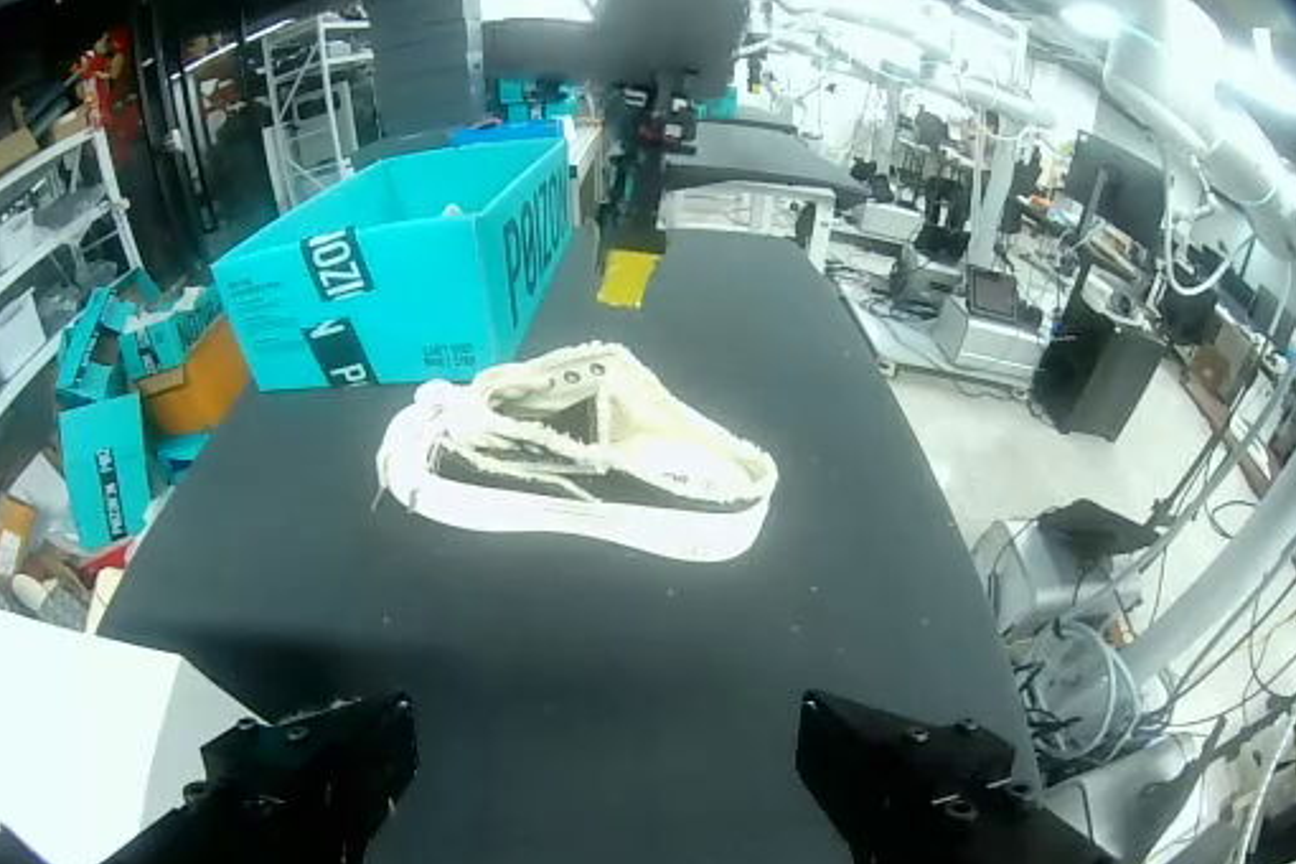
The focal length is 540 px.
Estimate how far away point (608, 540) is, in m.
0.34
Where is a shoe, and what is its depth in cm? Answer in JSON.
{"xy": [580, 407], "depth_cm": 33.2}
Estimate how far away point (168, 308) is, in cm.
107.7
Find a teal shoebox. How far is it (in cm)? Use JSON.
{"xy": [407, 275], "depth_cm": 38.9}
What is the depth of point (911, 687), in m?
0.26
